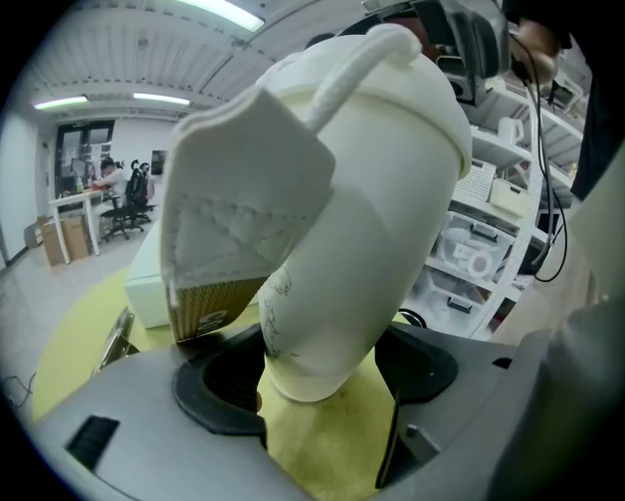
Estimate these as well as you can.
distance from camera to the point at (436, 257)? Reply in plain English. The distance from the camera to the point at (436, 257) is 78.3 cm.
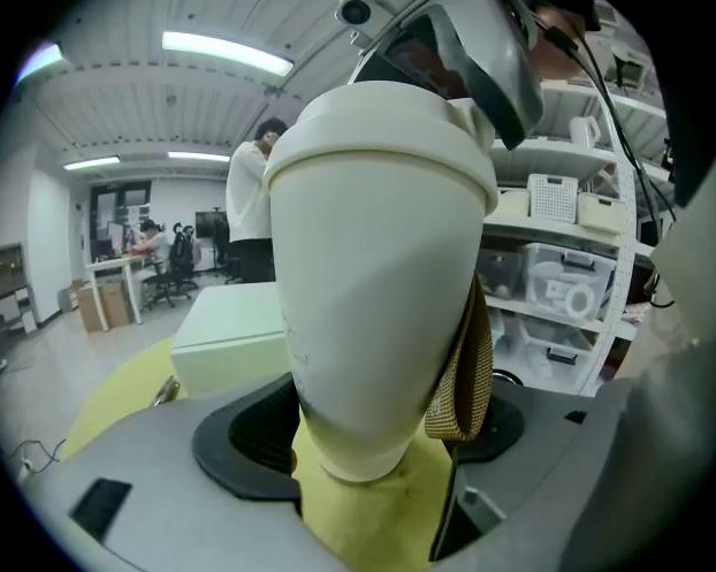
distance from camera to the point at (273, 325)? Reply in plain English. The distance from the camera to the point at (273, 325) is 17.4 cm.
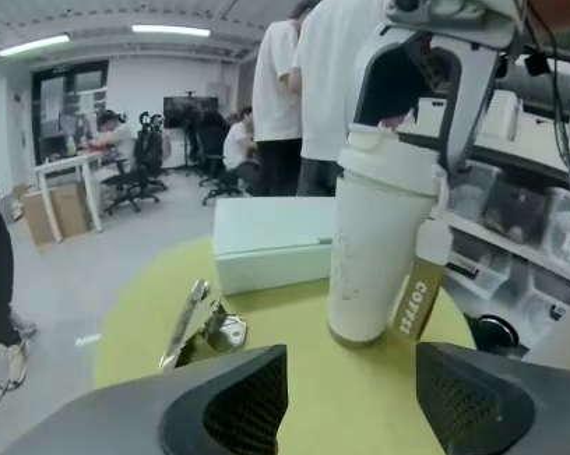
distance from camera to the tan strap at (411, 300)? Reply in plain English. The distance from the camera to the tan strap at (411, 300) is 13.6 cm.
